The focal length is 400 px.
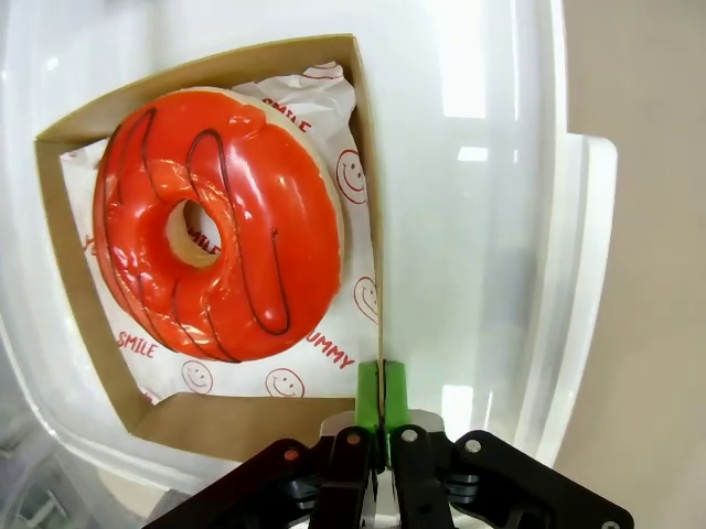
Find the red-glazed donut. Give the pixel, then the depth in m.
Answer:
[221, 225], 0.103 m

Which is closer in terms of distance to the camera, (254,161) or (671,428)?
(254,161)

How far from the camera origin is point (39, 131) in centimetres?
14.9

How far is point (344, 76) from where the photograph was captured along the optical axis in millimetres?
114

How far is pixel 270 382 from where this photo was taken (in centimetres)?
16.6

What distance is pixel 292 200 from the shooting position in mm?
100

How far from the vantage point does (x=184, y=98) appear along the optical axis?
0.314 ft

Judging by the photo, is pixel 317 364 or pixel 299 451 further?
pixel 317 364

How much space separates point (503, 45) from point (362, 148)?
2.31 inches

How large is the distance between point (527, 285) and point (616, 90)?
79 mm

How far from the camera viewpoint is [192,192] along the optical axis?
4.00 inches

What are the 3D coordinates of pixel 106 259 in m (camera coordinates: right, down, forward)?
(-0.083, -0.008, 0.111)

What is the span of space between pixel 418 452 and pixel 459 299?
0.06 metres

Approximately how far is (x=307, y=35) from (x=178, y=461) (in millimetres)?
215

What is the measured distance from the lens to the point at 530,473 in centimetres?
8.5

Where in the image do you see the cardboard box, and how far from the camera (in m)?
[367, 198], 0.126 m

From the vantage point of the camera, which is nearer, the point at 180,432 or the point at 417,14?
the point at 417,14

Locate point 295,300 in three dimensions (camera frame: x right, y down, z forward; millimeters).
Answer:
(-19, 4, 111)

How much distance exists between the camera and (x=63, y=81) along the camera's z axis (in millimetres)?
137
